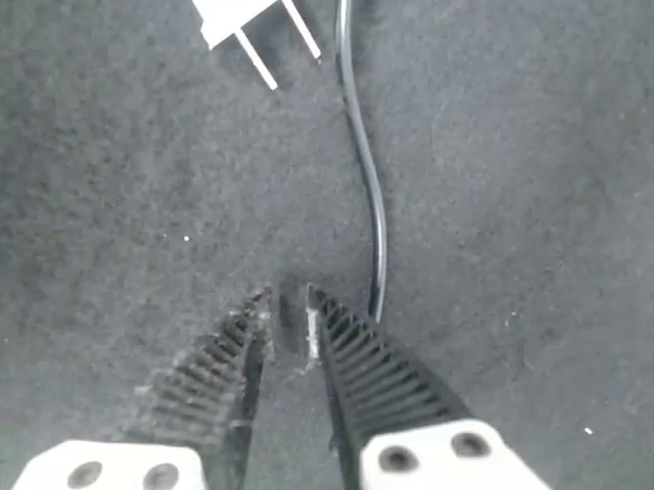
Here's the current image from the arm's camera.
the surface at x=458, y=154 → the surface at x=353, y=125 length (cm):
3
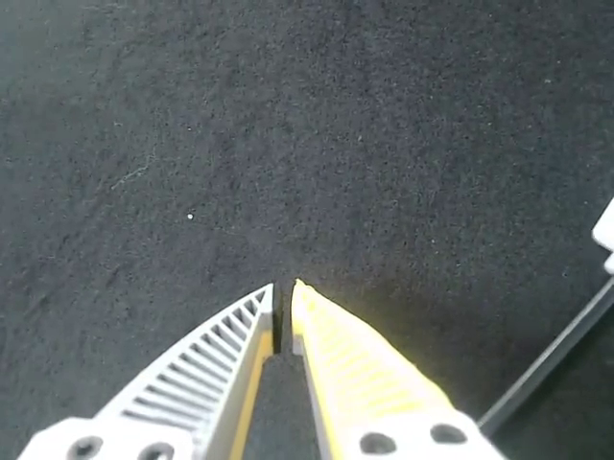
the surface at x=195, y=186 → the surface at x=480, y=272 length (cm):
12
